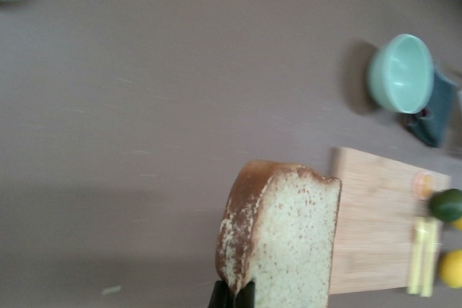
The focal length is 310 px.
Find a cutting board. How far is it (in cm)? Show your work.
Position in the image: (381, 206)
Opposite edges: (389, 288), (391, 160)
Span in pixels = √((391 − 389)² + (288 − 160)²) = 128 px
Real span ≈ 24.3 cm
Depth = focal length × real span ÷ span in pixels = 310 × 24.3 ÷ 128 = 58.9 cm
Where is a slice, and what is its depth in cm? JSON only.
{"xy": [278, 224], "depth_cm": 17.3}
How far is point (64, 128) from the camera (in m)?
0.300
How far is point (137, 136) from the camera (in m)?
0.337
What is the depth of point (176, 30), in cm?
34.7
